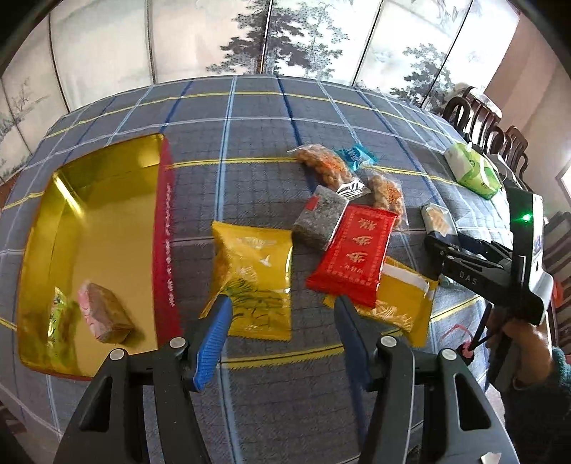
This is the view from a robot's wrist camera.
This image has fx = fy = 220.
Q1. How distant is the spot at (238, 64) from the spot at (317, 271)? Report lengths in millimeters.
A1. 944

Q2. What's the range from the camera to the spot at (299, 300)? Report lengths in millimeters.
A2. 179

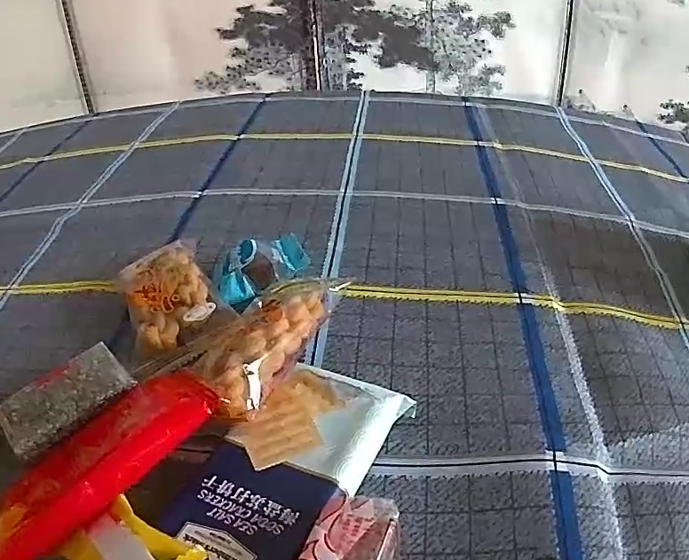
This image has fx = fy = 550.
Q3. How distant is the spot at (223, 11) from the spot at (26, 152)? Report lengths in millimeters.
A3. 553

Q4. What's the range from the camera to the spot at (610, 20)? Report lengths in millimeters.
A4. 908

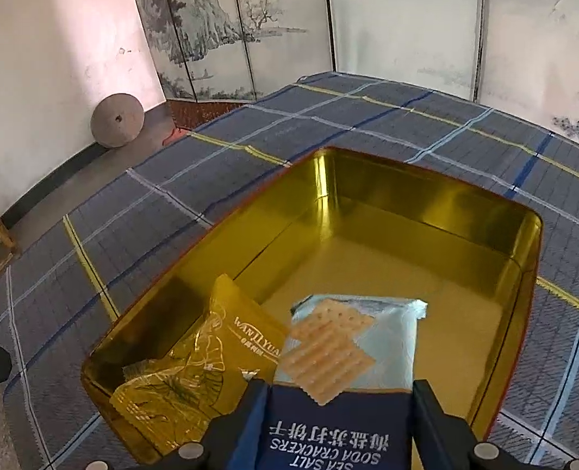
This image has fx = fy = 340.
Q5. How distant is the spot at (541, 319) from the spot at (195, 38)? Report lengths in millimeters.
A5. 1813

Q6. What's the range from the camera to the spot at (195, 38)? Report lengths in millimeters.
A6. 1464

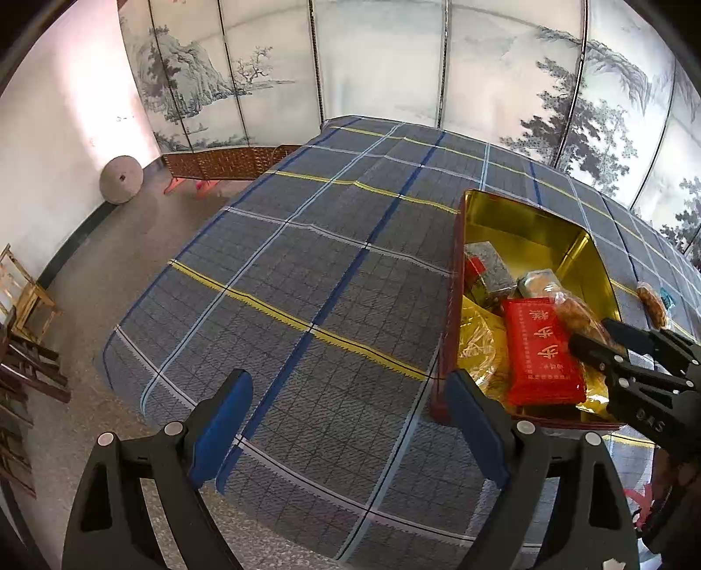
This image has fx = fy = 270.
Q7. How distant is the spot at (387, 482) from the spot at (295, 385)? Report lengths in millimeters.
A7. 97

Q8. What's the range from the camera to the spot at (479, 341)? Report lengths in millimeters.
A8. 169

